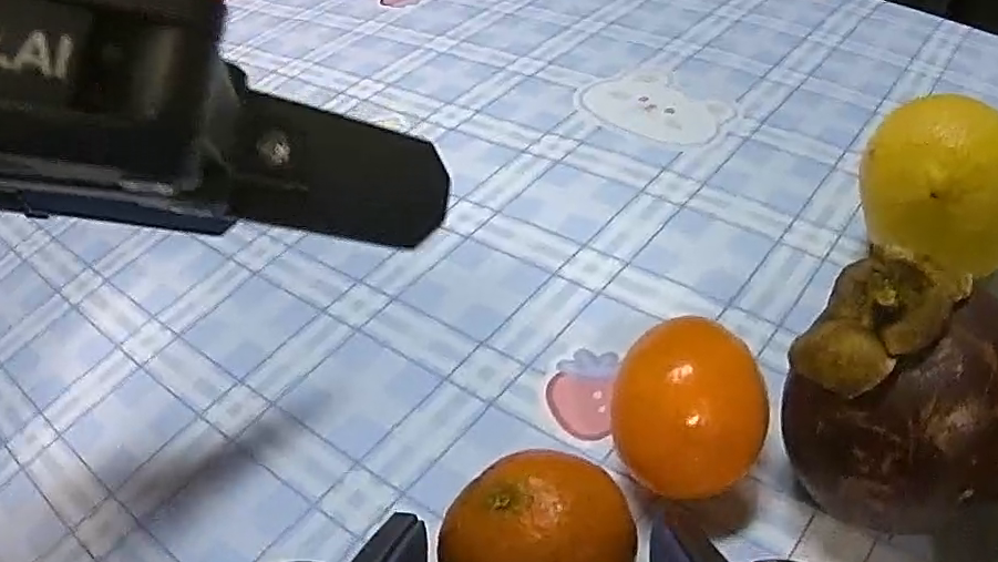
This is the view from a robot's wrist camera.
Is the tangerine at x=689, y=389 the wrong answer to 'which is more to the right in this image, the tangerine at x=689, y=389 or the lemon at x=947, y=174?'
yes

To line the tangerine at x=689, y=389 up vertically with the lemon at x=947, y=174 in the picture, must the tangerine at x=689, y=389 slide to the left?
no

